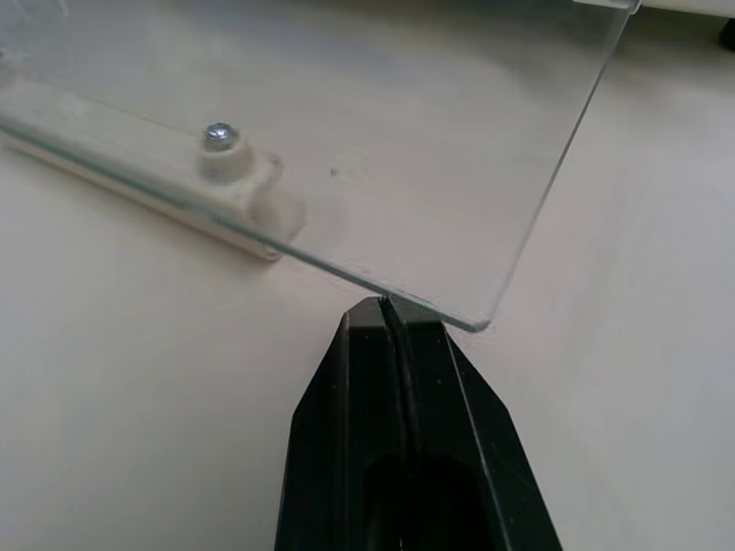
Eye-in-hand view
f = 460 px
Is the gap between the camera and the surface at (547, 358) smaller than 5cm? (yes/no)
No
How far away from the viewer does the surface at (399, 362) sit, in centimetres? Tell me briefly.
6.9cm from the camera.
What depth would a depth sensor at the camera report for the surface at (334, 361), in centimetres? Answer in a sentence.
I'd say 7.2cm.
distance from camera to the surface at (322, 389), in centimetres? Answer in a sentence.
It's 6.8cm away.
